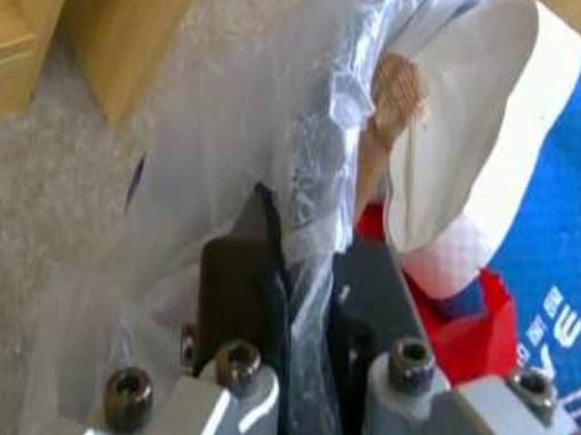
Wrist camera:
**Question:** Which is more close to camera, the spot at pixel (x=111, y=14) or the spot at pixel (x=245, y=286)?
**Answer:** spot at pixel (x=245, y=286)

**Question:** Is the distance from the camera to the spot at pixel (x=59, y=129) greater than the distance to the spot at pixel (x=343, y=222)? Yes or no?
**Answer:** Yes

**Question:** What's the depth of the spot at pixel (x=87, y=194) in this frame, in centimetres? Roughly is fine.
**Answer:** 54

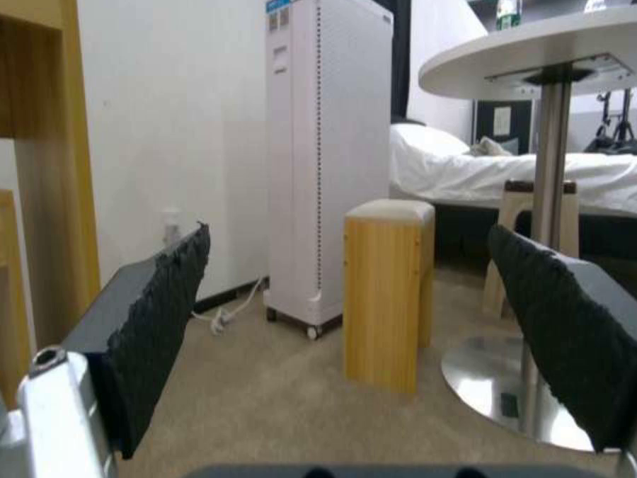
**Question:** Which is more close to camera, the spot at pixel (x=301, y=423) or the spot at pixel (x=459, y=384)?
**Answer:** spot at pixel (x=301, y=423)

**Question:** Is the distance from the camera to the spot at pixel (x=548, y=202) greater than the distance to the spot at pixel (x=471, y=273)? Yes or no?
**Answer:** No

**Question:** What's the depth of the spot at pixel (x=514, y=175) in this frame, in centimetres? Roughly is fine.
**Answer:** 188

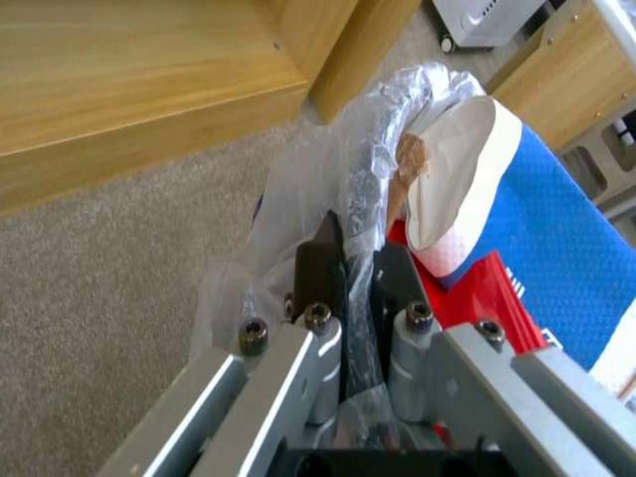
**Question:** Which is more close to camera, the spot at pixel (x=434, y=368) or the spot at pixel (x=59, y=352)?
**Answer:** spot at pixel (x=434, y=368)

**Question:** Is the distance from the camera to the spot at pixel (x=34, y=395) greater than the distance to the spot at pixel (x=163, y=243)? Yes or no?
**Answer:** No

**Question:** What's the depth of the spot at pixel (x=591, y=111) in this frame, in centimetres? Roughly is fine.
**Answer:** 95

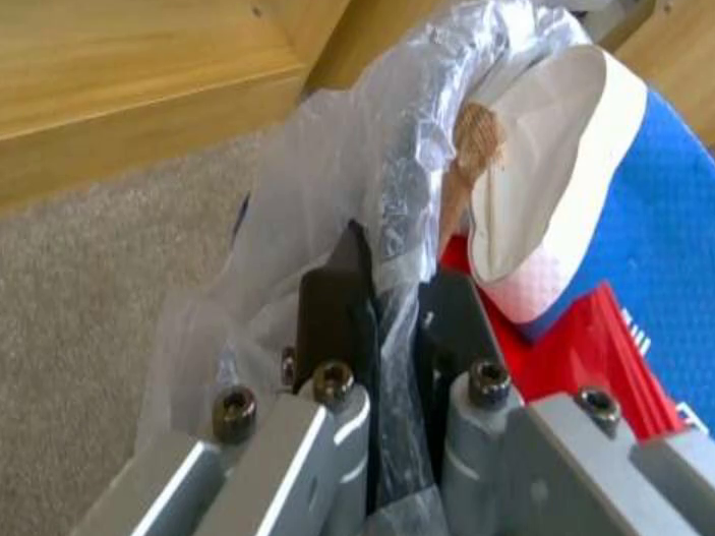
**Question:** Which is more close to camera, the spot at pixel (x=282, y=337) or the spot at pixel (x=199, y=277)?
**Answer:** spot at pixel (x=282, y=337)

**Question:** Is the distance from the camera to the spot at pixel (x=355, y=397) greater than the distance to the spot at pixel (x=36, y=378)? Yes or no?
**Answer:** No

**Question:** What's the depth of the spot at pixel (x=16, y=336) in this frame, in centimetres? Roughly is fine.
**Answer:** 42

